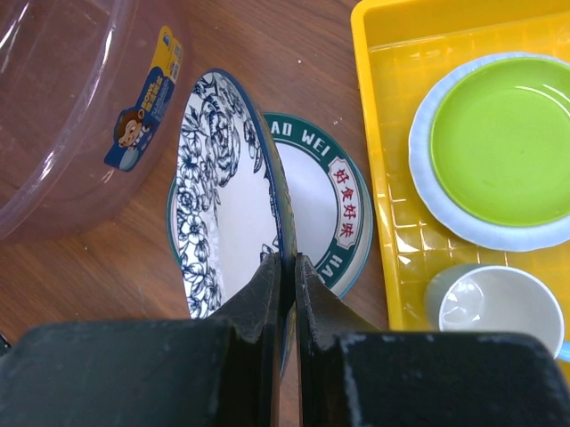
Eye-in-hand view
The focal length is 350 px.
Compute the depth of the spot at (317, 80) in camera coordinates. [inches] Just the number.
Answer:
15.2
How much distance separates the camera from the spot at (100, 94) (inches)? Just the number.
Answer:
10.0
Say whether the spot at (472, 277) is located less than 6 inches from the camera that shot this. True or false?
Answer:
false
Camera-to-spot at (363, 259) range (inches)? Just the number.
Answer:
13.0
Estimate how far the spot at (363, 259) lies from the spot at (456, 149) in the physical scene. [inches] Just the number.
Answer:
5.2
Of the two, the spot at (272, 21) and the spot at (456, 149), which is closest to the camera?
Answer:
spot at (456, 149)
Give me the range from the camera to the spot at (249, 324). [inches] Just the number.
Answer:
3.0
